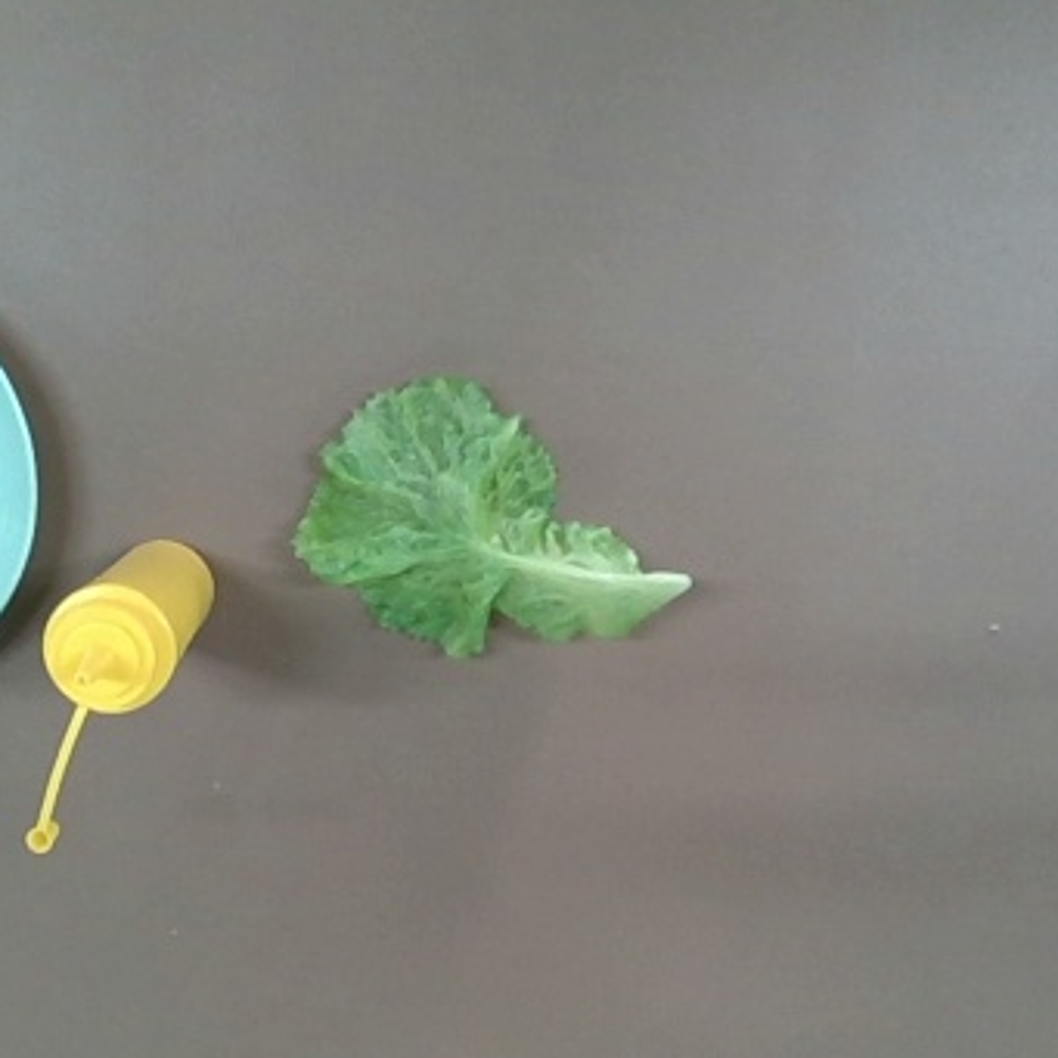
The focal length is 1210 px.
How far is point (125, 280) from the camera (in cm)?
53.8
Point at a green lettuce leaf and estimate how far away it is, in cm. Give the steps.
Pixel: (432, 522)
Opposite edges: (345, 428), (566, 637)
Size in pixels = √((566 - 345)² + (637 - 428)²) = 304 px
Actual size ≈ 13.9 cm
Depth = focal length × actual size / size in pixels = 1210 × 13.9 / 304 = 55.3 cm
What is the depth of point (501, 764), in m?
0.589
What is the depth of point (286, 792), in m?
0.594
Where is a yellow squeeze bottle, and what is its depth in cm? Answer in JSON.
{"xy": [116, 637], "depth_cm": 42.1}
